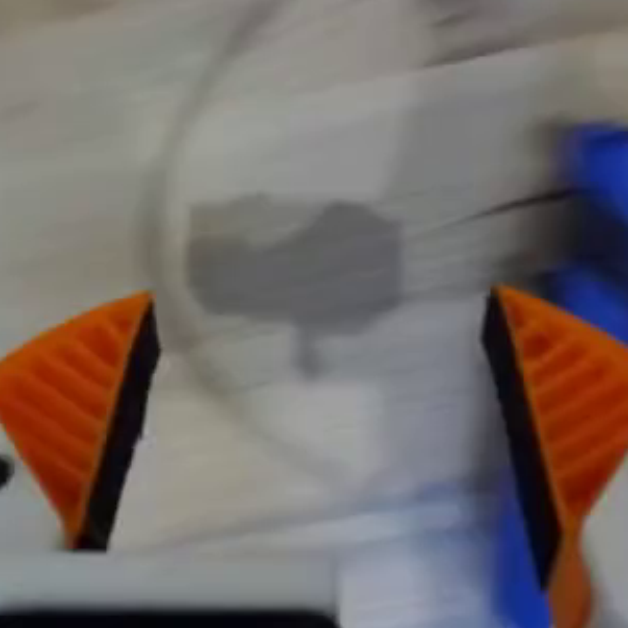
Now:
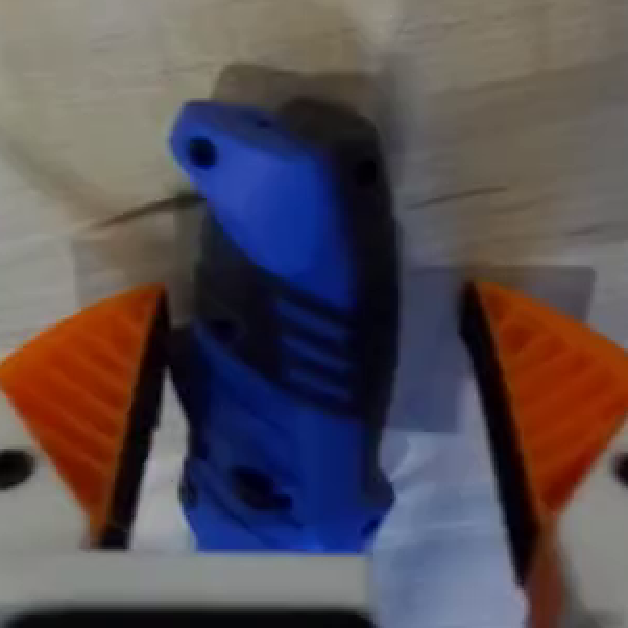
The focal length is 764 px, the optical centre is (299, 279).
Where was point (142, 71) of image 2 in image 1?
[526, 115]
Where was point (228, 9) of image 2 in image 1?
[585, 80]
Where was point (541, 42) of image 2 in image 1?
out of view
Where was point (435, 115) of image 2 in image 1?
out of view
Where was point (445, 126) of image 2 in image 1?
out of view
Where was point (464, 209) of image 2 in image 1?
out of view
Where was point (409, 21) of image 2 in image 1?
out of view
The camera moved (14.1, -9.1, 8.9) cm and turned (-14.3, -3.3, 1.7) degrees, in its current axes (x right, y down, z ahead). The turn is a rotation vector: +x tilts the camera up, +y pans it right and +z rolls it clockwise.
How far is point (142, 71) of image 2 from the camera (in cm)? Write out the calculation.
In image 1: (526, 115)
Lens distortion: small
With the camera's turn undone = (526, 115) rotated by (14.3, 3.3, -1.7) degrees = (590, -115)
Parallax in x = 590 − 142 = 448 px
Pixels from centre = 590 − 299 = 291 px
Depth = (focal length × move right − pixels from centre × move ahead) / parallax = (764 × 14.1 − 291 × 8.9) / 448 = (10772.4 − 2589.9) / 448 = 8182.5 / 448 = 18.3 cm
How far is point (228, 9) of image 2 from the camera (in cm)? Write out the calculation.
In image 1: (585, 80)
Lens distortion: small
With the camera's turn undone = (585, 80) rotated by (14.3, 3.3, -1.7) degrees = (661, -162)
Parallax in x = 661 − 228 = 433 px
Pixels from centre = 661 − 299 = 362 px
Depth = (focal length × move right − pixels from centre × move ahead) / parallax = (764 × 14.1 − 362 × 8.9) / 433 = (10772.4 − 3221.8) / 433 = 7550.6 / 433 = 17.4 cm
